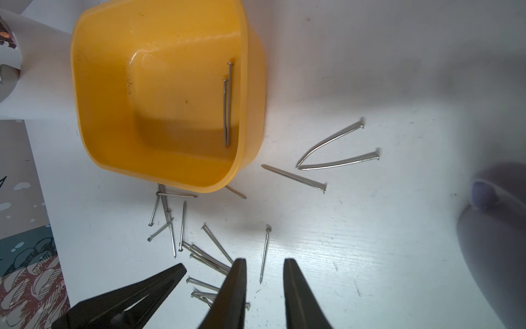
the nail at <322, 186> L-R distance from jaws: right by 6.0 cm
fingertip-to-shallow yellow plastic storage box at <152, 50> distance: 29.1 cm
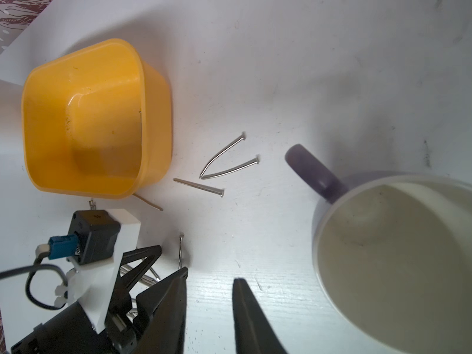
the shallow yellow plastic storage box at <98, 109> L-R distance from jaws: left by 17.9 cm
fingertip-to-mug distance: 16.7 cm
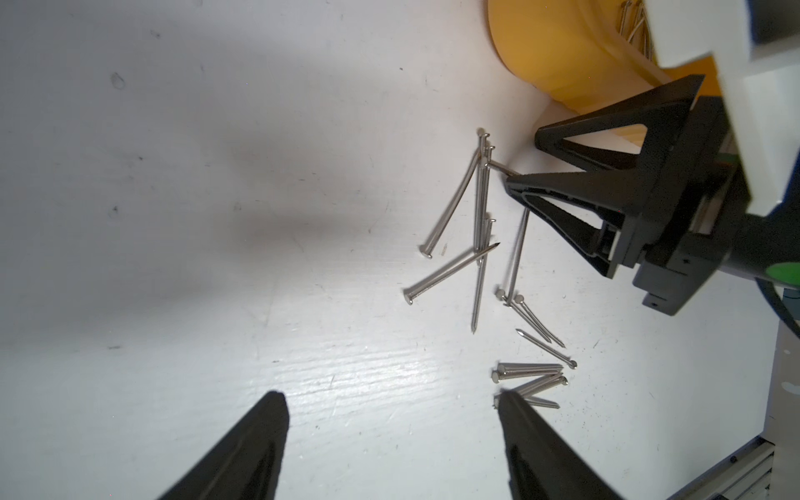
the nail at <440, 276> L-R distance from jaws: right by 2.7 cm
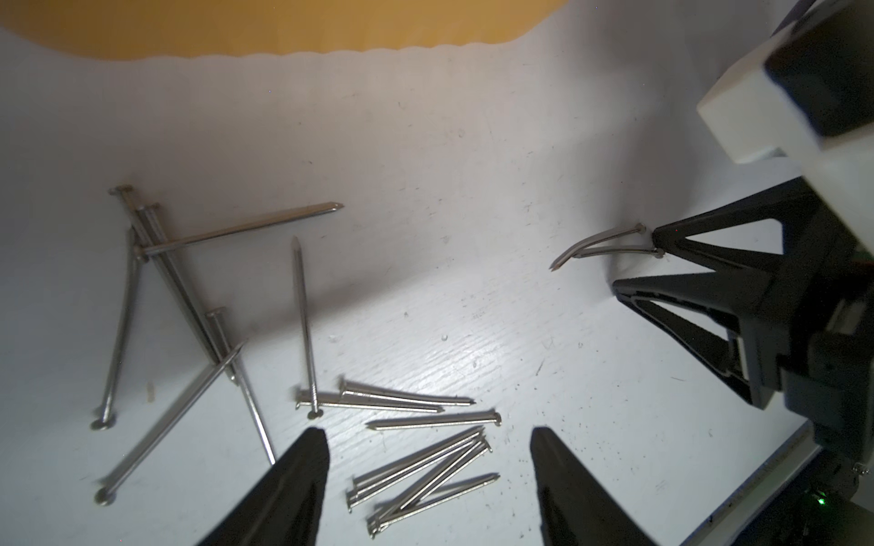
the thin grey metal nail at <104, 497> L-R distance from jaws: left by 12.6 cm
